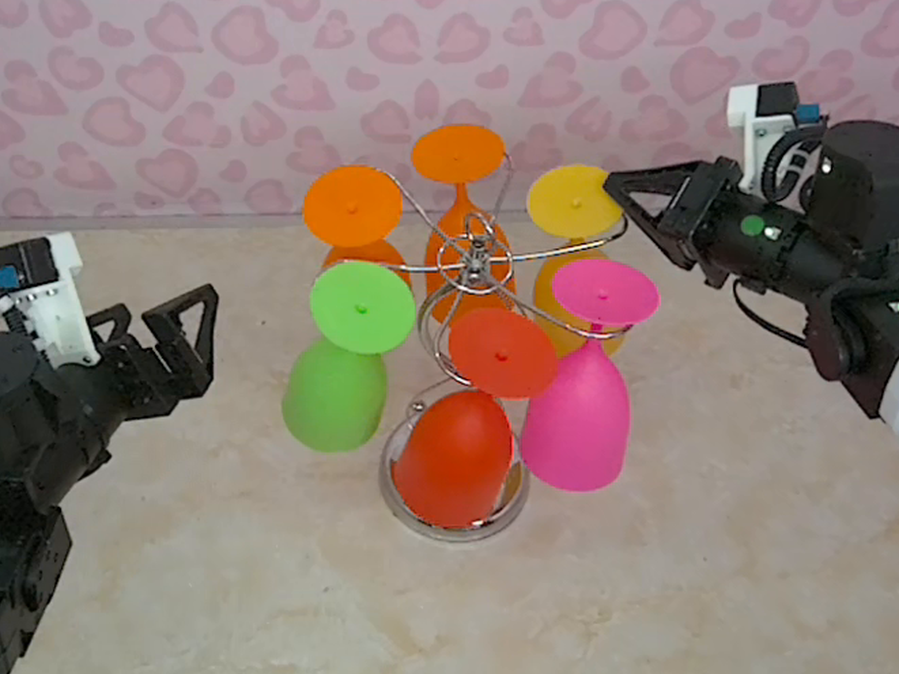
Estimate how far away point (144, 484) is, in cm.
100.5
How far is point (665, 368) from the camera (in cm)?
109.1
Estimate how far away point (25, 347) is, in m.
0.594
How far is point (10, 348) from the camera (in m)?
0.592
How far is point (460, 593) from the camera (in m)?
0.932
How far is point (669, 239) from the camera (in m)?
0.706
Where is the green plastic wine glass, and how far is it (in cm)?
(361, 311), 71.3 cm
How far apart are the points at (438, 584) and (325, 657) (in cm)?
12.2
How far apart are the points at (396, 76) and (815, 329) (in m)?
0.605
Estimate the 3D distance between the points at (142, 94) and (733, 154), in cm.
68.9
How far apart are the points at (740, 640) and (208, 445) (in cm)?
53.4
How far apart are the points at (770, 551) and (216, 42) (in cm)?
75.1
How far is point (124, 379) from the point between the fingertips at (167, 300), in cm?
10.3
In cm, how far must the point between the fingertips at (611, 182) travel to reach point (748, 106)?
11.2
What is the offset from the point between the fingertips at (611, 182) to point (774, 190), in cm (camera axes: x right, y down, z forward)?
9.0, 1.7, -9.2
